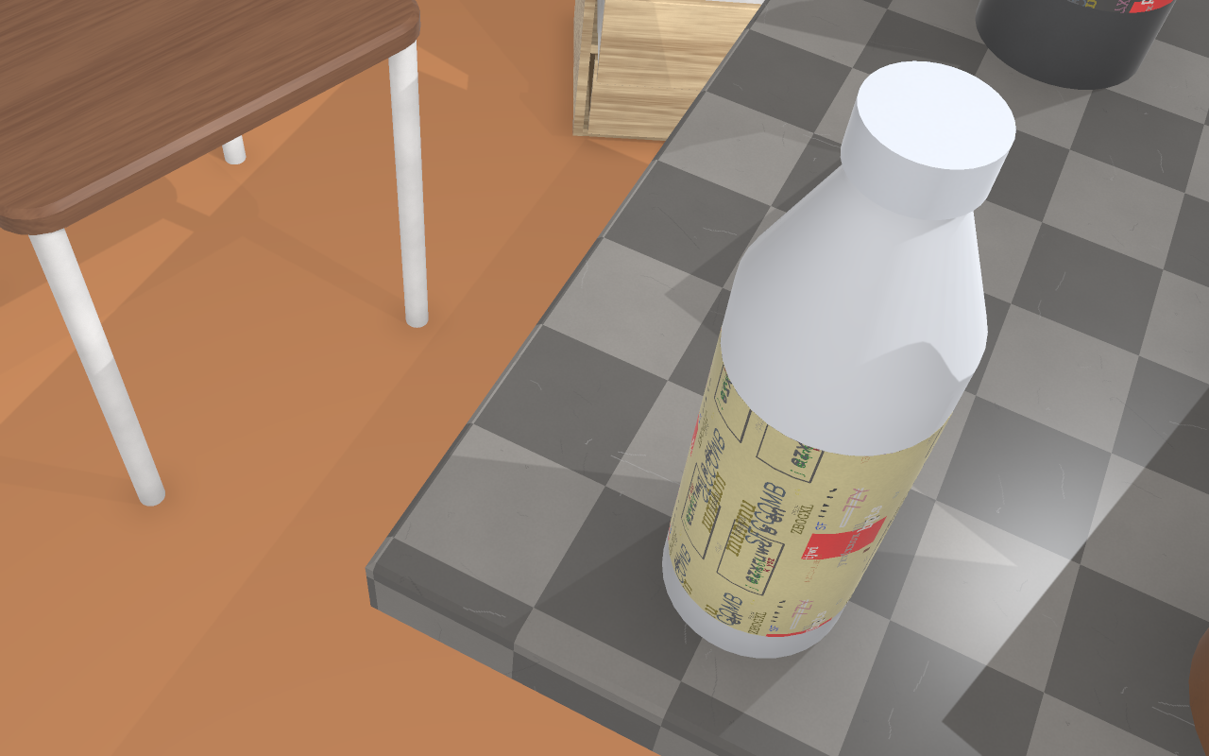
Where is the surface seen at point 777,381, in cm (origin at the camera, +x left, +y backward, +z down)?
(-3.7, -26.1, 0.1)

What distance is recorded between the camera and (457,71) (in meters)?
1.82

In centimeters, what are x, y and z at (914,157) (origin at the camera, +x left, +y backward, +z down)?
(-5.6, -22.0, -4.0)

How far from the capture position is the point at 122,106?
1055mm

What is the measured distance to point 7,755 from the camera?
1169 mm

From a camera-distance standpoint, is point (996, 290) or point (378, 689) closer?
point (996, 290)

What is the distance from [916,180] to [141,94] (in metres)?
0.98

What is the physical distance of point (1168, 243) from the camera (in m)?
0.48

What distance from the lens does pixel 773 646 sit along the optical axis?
0.35 meters

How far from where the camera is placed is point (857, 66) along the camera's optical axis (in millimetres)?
524

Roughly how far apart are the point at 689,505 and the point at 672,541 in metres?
0.03

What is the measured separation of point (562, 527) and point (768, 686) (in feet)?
0.26

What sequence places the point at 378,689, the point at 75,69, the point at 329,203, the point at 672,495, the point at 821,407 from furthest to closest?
1. the point at 329,203
2. the point at 378,689
3. the point at 75,69
4. the point at 672,495
5. the point at 821,407

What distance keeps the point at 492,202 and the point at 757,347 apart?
1432 millimetres

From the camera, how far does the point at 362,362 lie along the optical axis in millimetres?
1483

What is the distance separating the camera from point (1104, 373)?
1.422ft

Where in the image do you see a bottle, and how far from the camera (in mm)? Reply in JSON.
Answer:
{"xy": [838, 366], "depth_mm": 252}

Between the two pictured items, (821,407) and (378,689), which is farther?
(378,689)
